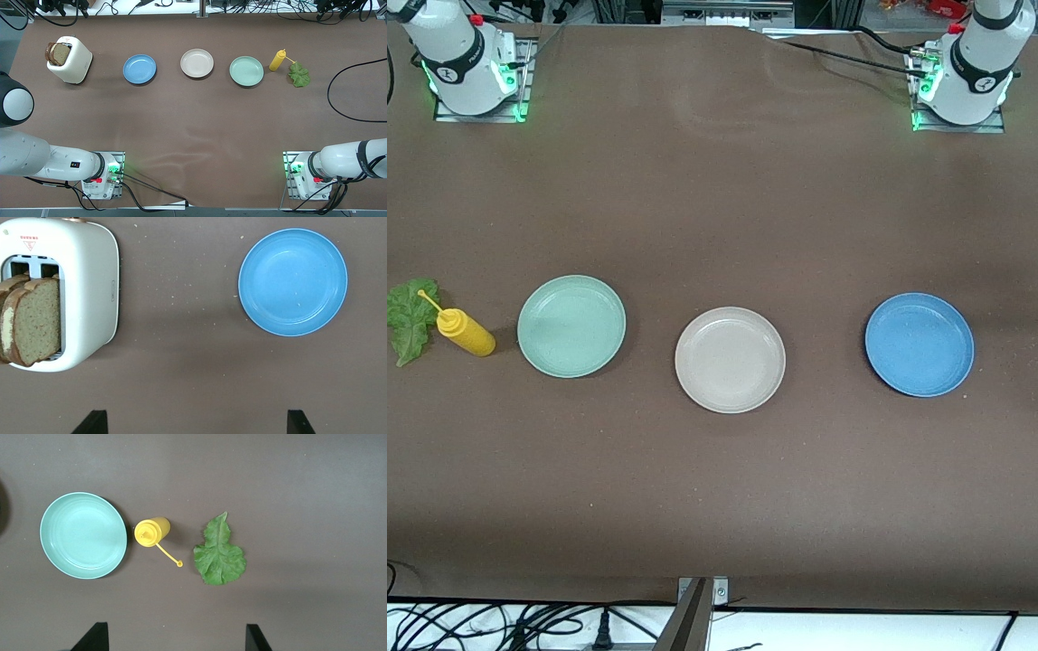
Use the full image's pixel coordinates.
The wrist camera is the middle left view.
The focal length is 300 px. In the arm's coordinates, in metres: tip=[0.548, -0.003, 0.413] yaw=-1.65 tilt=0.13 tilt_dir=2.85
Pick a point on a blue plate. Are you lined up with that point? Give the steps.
Blue plate: at (292, 282)
Going straight down, the gripper lands at: (218, 287)
Offset right in the image ≈ 0.139 m
Offset up in the image ≈ 0.009 m
Image right, in the arm's axes = (cos(yaw), sin(yaw)) = (cos(-1.65), sin(-1.65)) = (-0.079, -0.997)
Image up, in the arm's axes = (-sin(yaw), cos(yaw)) = (0.997, -0.079)
Move = offset right × image right + offset up × image up = 0.139 × (-0.079, -0.997) + 0.009 × (0.997, -0.079) = (-0.002, -0.139) m
Target = tip + move = (0.548, -0.003) + (-0.002, -0.139) = (0.546, -0.142) m
Distance to move = √((-0.002)² + (-0.139)²) = 0.139 m
Lined up (within 0.02 m)? 0.139 ≥ 0.02, so no
